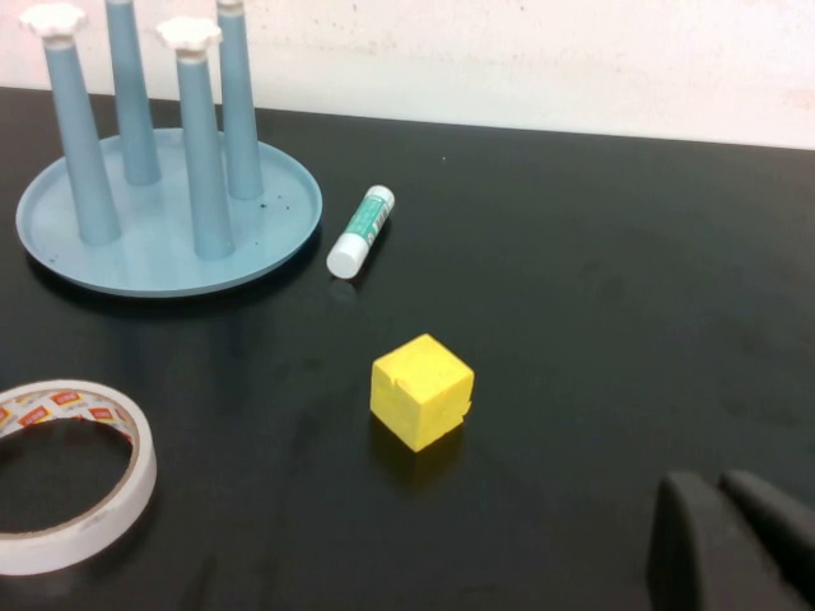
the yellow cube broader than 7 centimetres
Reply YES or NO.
NO
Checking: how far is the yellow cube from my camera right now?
About 39.5 centimetres
